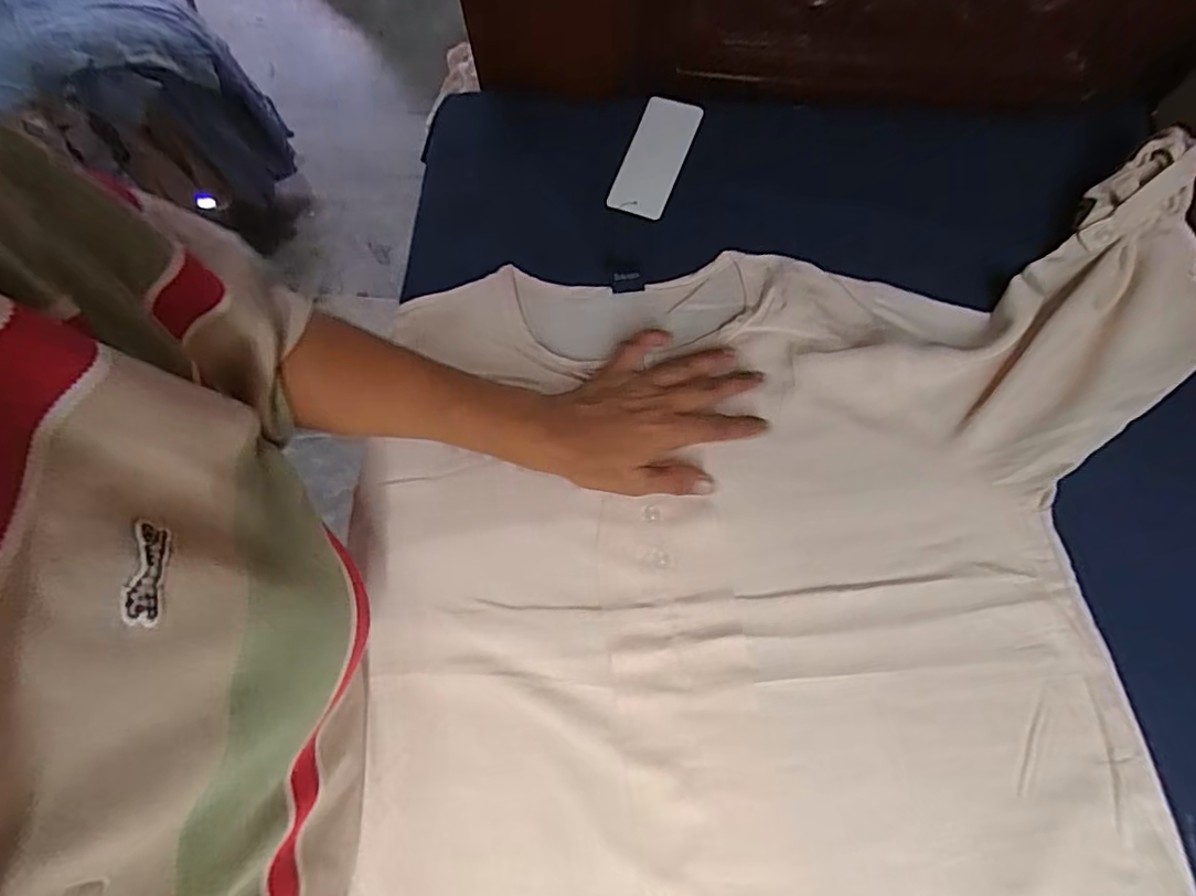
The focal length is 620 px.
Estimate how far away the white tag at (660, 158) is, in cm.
50.5
